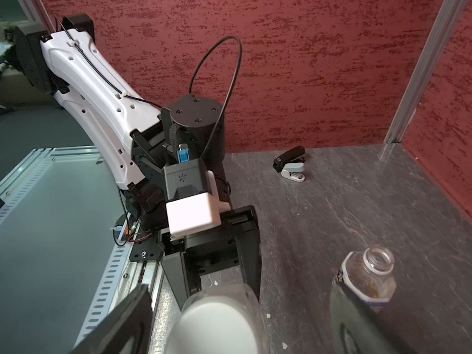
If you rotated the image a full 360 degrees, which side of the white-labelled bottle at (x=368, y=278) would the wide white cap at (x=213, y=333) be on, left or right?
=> left
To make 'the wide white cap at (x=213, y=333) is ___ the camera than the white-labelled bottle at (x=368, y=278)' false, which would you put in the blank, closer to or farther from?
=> farther from
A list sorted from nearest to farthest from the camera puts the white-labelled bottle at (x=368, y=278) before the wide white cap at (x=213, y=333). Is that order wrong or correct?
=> wrong
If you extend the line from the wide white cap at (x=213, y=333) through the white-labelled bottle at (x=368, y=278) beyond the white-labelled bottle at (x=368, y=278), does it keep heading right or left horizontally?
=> right
